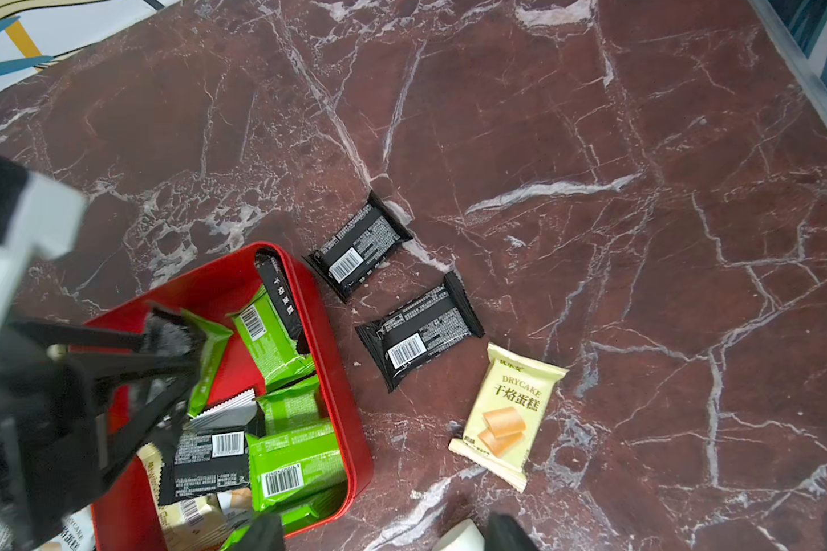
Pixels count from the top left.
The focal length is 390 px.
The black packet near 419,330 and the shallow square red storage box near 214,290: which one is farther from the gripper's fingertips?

shallow square red storage box

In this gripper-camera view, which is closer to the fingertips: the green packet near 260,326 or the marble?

green packet

